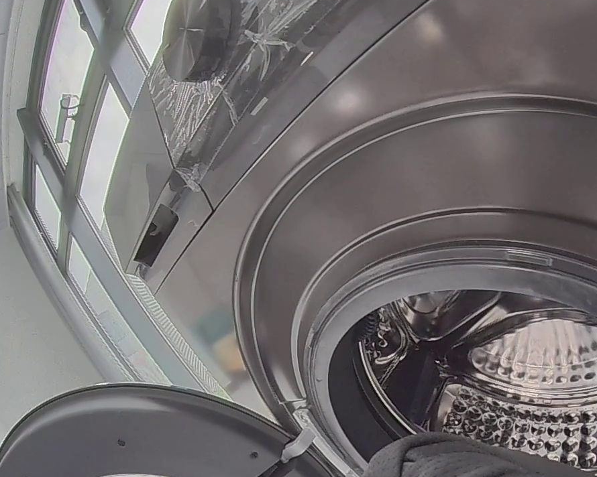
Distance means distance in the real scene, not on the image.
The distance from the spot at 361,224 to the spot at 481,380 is 0.486 metres.
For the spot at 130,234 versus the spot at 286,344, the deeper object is the spot at 130,234.
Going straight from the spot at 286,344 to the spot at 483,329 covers 0.360 metres.
